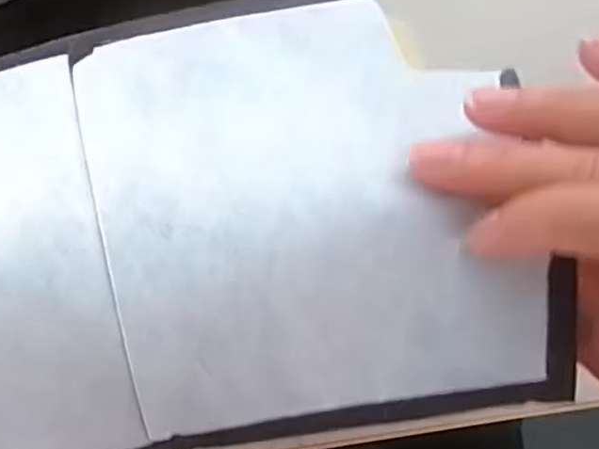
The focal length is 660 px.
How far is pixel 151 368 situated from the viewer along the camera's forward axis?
0.211m

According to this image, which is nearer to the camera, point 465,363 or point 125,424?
point 125,424

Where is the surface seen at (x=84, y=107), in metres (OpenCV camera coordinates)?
(-0.076, -0.042, 0.230)

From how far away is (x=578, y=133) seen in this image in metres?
0.227

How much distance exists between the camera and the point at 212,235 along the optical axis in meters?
0.215

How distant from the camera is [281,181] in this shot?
22.5 centimetres

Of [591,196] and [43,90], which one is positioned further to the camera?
[43,90]

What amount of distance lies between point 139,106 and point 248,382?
4.09 inches

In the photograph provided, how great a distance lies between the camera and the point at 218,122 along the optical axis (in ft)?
0.773

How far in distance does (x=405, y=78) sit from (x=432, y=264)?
7.0 cm

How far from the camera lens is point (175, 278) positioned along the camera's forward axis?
0.211 metres

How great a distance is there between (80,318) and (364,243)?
95mm

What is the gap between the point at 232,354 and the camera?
218 millimetres

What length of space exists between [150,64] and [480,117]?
4.40 inches

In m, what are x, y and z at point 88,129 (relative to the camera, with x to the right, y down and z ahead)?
(-0.073, -0.034, 0.225)

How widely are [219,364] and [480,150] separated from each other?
0.103m

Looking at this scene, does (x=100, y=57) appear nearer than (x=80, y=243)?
No

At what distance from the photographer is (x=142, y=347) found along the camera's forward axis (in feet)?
0.686

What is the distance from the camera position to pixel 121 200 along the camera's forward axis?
21.3cm

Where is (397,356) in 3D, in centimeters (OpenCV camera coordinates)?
(3.1, 4.4, 23.2)
